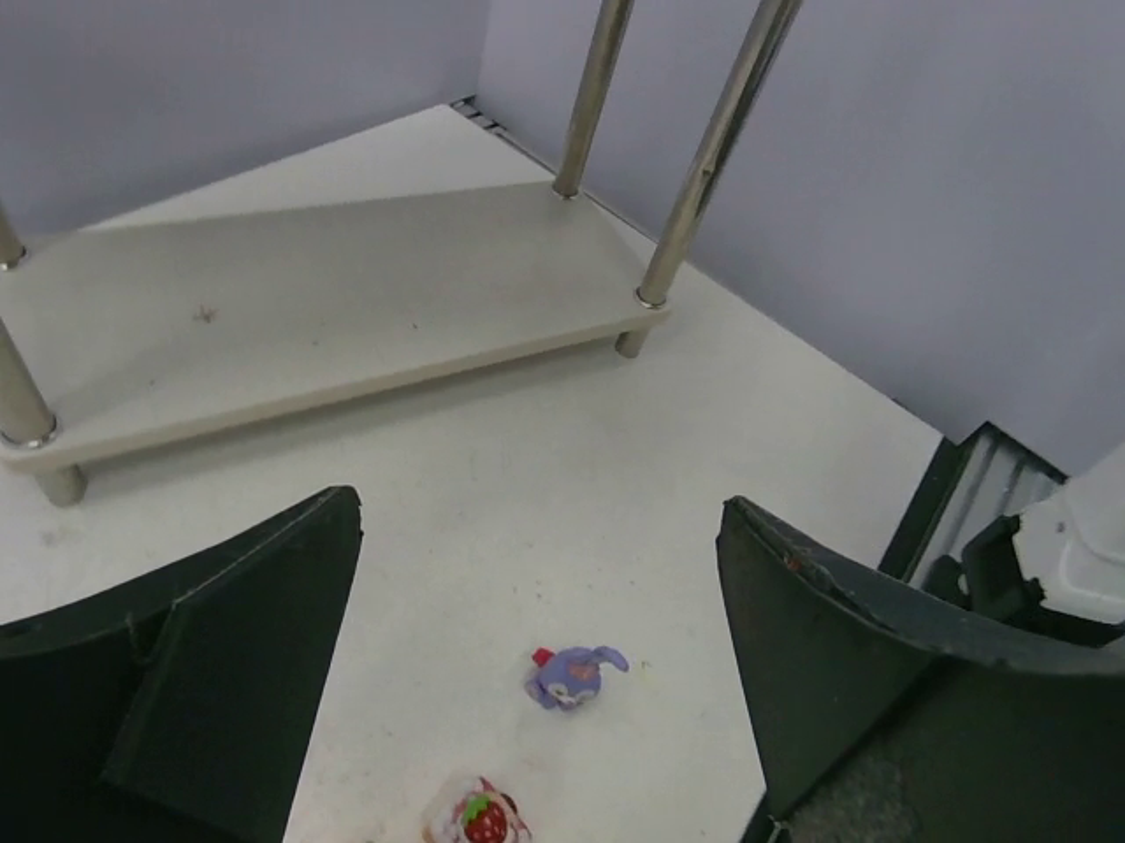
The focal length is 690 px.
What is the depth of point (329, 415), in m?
0.54
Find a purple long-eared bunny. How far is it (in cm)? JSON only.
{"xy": [565, 684], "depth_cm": 41.1}
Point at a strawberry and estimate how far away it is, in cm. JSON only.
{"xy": [489, 817], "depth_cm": 37.1}
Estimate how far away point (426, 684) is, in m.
0.43
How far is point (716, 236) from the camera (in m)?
0.81
